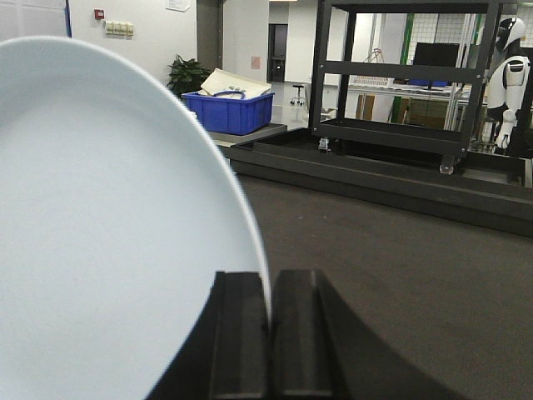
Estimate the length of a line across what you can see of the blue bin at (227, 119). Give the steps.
True size ≈ 15.7 cm
Edges: (227, 132), (228, 98)
Apparent size = √((228 - 227)² + (132 - 98)²) = 34 px
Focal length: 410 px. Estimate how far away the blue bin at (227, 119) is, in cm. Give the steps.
Distance = focal length · true size / apparent size = 410 · 15.7 / 34 = 189.3 cm
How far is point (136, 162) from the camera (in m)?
0.15
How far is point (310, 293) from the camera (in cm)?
9.9
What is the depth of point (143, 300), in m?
0.15
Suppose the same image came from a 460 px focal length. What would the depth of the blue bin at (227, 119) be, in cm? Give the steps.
Distance = focal length · true size / apparent size = 460 · 15.7 / 34 = 212.4 cm
